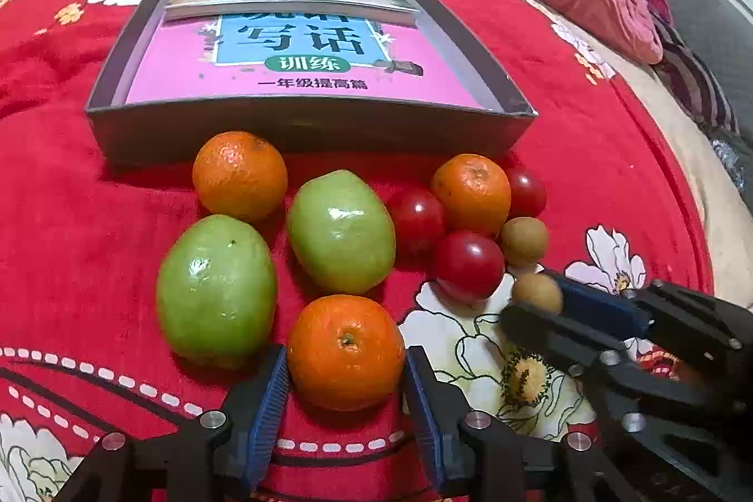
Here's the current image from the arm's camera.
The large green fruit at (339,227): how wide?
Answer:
Looks like 3.7 cm.
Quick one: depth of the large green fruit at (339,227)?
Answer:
Around 11.9 cm.
